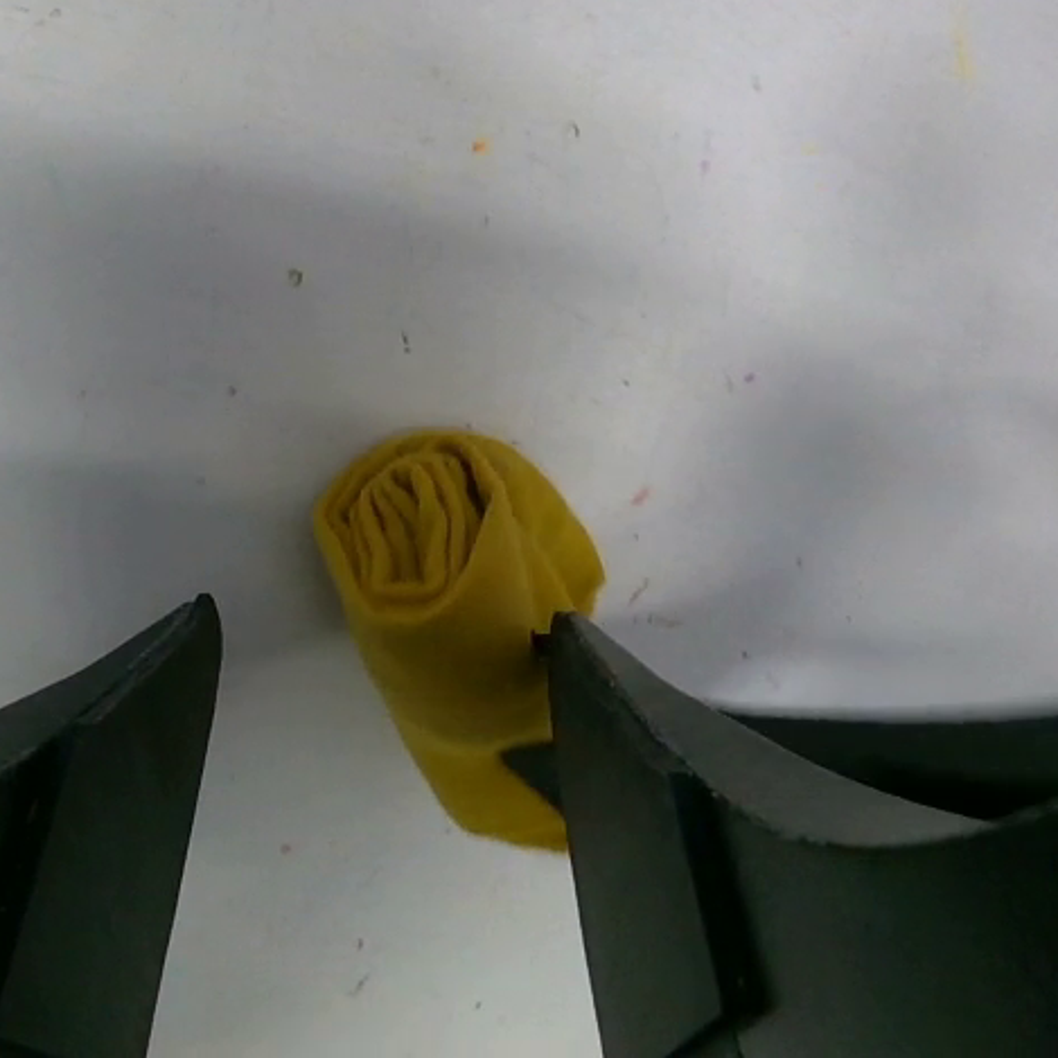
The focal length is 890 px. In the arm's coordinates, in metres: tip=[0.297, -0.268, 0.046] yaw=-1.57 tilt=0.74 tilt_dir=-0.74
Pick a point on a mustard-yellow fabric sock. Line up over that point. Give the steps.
Mustard-yellow fabric sock: at (454, 551)
Where the gripper would land: (344, 595)
Error right in the picture ≈ 0.019 m
Error up in the picture ≈ 0.007 m
Picture right, in the arm's axes = (cos(yaw), sin(yaw)) = (cos(-1.57), sin(-1.57)) = (0.001, -1.000)
Picture up, in the arm's axes = (-sin(yaw), cos(yaw)) = (1.000, 0.001)
Move = error right × picture right + error up × picture up = 0.019 × (0.001, -1.000) + 0.007 × (1.000, 0.001) = (0.007, -0.019) m
Goal = tip + move = (0.297, -0.268) + (0.007, -0.019) = (0.304, -0.287) m
Length of the move = √(0.007² + (-0.019)²) = 0.02025 m
Lined up already (within 0.02 m)? 0.02025 ≥ 0.02, so no
